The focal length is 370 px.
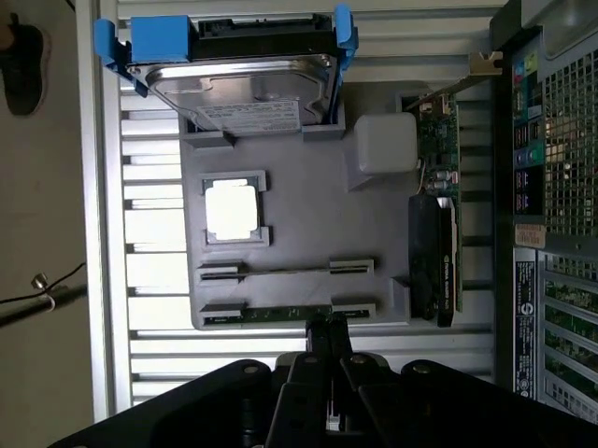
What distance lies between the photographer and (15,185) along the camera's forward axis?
1162 millimetres

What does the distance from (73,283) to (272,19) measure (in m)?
0.476

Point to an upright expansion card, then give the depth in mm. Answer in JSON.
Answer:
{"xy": [439, 233], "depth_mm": 245}

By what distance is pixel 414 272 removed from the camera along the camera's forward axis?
0.286 meters

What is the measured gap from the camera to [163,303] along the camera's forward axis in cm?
33.0

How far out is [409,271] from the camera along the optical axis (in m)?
0.295

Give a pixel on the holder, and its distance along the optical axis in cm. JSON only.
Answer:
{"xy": [307, 224], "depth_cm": 31.7}

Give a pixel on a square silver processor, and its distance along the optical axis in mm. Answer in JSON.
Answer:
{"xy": [232, 207], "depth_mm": 306}

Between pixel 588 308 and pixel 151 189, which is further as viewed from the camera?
pixel 151 189

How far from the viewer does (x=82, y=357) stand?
113.1cm

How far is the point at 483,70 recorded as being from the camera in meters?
0.194

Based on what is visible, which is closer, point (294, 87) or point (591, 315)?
point (294, 87)

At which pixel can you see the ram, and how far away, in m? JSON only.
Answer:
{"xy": [265, 313], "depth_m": 0.313}

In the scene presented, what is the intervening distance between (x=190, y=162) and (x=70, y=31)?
1.172 m

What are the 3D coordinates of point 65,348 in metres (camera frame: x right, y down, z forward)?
(-0.727, 0.377, 1.138)

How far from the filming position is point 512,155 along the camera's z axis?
301 millimetres

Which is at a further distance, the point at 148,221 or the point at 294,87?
the point at 148,221

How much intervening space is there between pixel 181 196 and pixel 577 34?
0.311 m

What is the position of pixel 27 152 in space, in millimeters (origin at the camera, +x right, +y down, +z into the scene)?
(-861, -241, 1157)

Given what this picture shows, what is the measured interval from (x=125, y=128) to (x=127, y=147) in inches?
0.69

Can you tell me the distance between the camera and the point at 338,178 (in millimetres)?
315
